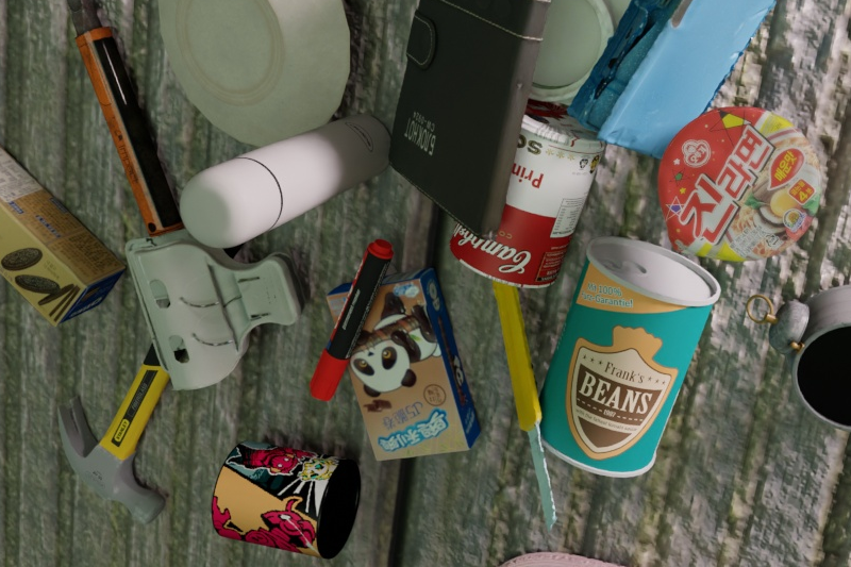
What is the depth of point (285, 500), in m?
0.807
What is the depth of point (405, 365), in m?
0.788
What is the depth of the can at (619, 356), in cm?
71.8
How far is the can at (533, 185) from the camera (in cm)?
71.5
